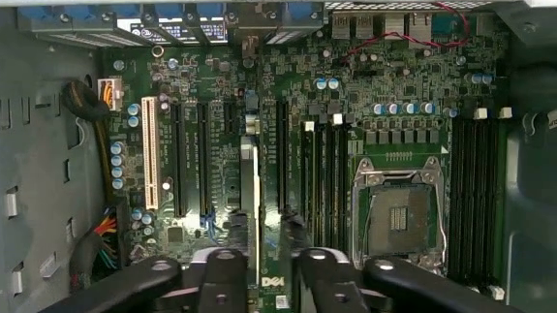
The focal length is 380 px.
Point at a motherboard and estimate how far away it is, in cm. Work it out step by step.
Position in the image: (327, 132)
Edge pixels: (125, 201), (503, 139)
Size in pixels = √((503 - 125)² + (201 - 139)²) = 383 px
True size ≈ 30.9 cm
Depth = focal length × true size / size in pixels = 380 × 30.9 / 383 = 30.7 cm
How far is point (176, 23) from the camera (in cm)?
19.0
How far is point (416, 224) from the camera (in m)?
0.31
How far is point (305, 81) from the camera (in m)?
0.30
